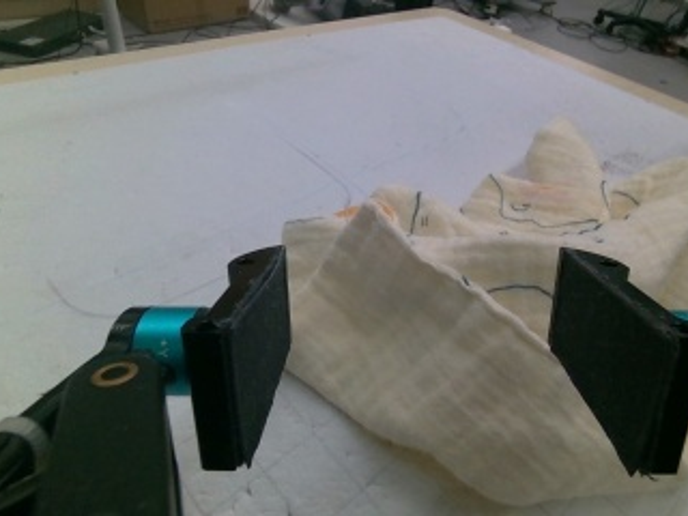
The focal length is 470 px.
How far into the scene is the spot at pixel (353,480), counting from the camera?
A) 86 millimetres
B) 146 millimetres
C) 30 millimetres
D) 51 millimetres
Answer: B) 146 millimetres
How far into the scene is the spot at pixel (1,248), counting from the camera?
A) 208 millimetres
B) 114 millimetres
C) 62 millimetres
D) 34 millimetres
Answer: A) 208 millimetres
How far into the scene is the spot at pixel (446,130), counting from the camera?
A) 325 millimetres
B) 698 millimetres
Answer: A) 325 millimetres
